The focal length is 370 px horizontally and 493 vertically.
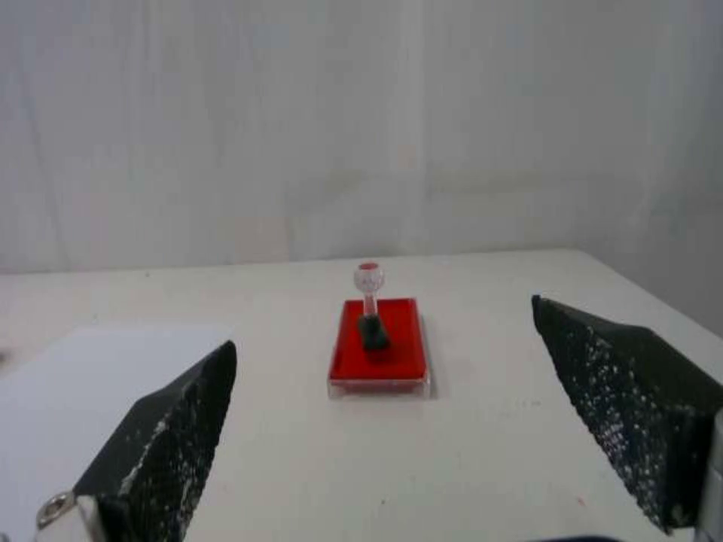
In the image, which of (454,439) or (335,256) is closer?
(454,439)

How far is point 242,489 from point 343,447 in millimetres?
77

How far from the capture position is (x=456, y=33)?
50.8cm

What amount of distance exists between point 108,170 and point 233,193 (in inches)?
8.17

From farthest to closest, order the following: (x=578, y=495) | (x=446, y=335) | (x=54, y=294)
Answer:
1. (x=54, y=294)
2. (x=446, y=335)
3. (x=578, y=495)

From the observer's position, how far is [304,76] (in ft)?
1.786

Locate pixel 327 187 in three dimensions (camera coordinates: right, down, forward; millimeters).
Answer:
(-56, -104, 593)

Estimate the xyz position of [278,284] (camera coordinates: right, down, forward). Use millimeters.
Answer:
(-128, 12, 555)

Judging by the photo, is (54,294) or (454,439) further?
(54,294)

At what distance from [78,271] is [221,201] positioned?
0.287 metres

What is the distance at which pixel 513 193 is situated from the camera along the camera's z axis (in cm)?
57.9

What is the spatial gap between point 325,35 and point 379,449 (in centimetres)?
43.7

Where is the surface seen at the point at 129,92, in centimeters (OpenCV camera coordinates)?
(-35.9, -21.0, 55.9)

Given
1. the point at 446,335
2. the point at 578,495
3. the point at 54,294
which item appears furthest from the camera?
the point at 54,294

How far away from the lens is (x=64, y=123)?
0.575 meters

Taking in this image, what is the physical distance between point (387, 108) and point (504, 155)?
0.188m

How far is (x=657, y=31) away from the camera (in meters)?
0.488

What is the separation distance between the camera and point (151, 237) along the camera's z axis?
24.58 inches

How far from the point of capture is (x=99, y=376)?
383mm

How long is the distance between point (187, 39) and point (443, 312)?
0.470 meters

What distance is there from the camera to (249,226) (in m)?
0.614

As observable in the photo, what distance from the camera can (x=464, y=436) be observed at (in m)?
0.289

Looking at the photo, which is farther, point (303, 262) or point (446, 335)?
point (303, 262)
